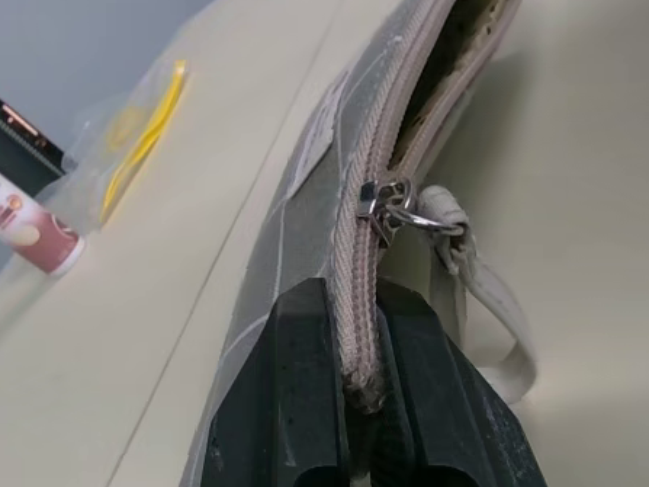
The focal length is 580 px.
lens-to-point at <70, 198> distance - 550 millimeters
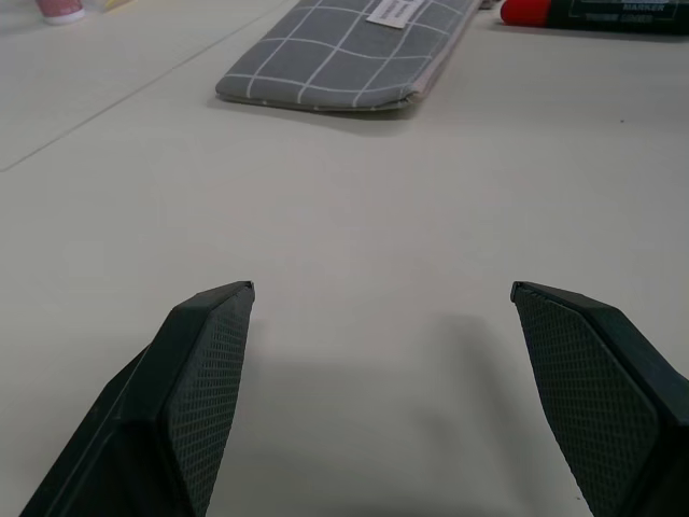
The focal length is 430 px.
lens-to-pouch located at <346, 55> distance - 257 millimeters
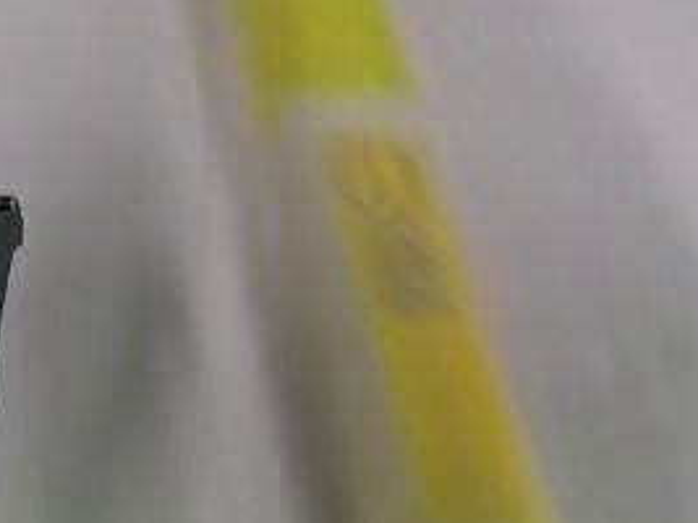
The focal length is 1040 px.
lens-to-point at <286, 309> distance - 159 millimeters
